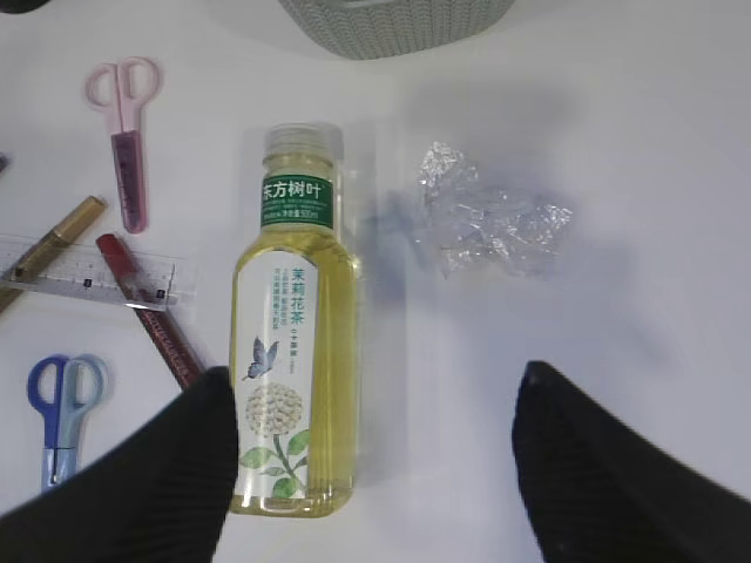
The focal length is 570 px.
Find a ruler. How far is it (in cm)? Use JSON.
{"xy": [79, 275], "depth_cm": 37.6}
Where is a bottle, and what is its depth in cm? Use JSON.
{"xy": [293, 363], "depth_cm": 28.2}
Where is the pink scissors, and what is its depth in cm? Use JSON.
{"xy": [123, 108], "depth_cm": 39.6}
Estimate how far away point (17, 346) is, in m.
0.379
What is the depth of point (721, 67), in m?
0.333
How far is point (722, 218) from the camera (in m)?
0.318
